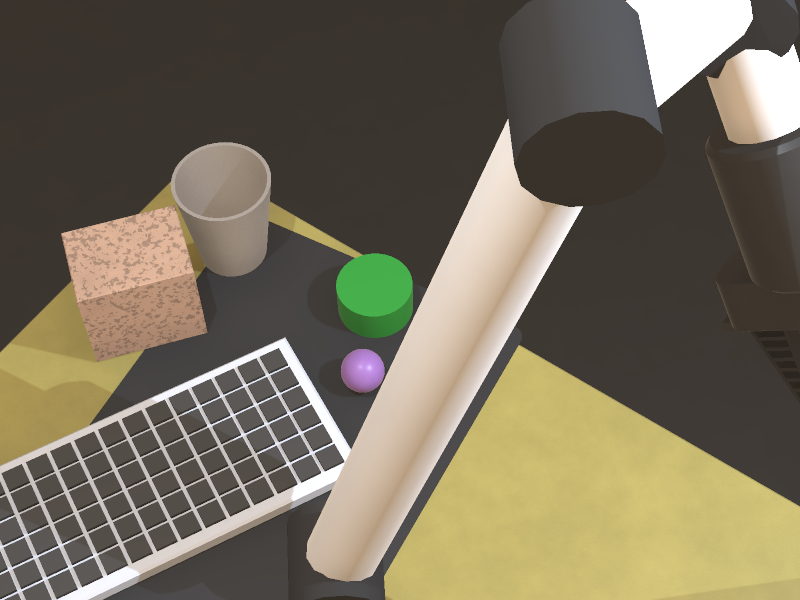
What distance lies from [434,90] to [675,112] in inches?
12.95

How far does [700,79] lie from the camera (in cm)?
217.2

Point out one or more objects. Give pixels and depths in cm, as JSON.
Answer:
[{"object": "keyboard", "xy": [166, 479], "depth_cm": 115.0}, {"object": "cap", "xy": [375, 295], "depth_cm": 122.0}]

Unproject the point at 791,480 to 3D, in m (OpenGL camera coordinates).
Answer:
(0.452, -0.208, -1.826)

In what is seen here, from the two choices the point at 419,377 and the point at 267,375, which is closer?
the point at 419,377

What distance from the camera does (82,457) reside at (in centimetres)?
116.2

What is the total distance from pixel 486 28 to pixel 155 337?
3.726 ft

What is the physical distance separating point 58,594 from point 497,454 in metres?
0.33

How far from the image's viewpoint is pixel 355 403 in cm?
120.2

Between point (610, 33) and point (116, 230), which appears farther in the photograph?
point (116, 230)

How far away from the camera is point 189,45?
2.23 meters

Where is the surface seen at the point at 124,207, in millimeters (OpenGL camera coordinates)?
(-361, 121, -2070)

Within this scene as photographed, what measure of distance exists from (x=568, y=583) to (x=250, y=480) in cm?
24.0

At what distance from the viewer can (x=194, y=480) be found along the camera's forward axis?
114.9 centimetres

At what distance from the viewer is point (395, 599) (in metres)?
1.11

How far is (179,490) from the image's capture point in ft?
3.77

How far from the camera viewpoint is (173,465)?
3.803 ft

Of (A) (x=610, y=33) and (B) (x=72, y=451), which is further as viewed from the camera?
(B) (x=72, y=451)
